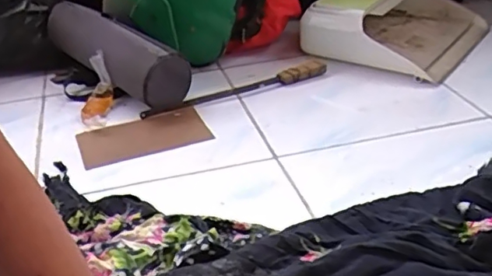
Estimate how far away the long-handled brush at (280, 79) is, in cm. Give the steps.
Opposite edges: (140, 118), (326, 64)
Real size across the view ≈ 30.1 cm
Apparent size = sqrt((326 - 140)^2 + (118 - 64)^2) = 194 px
Focal length ≈ 550 px
Distance = focal length * real size / apparent size = 550 * 30.1 / 194 = 85.3 cm
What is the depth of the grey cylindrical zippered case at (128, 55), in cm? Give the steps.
Opposite edges: (49, 14), (187, 94)
Real size across the view ≈ 26.0 cm
Apparent size = sqrt((187 - 49)^2 + (94 - 14)^2) = 160 px
Distance = focal length * real size / apparent size = 550 * 26.0 / 160 = 89.4 cm
